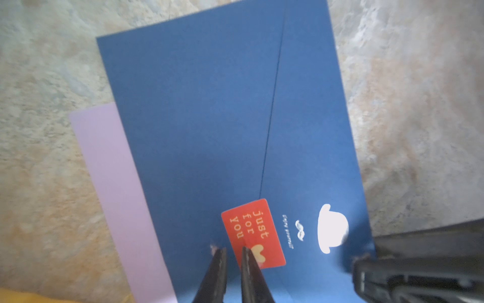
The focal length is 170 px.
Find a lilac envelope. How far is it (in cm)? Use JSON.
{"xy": [96, 122], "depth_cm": 8.1}
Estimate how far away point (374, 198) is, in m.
0.098
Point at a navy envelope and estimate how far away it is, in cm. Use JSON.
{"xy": [225, 80], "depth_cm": 8.4}
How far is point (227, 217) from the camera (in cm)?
9.0
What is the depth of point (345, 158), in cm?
9.3
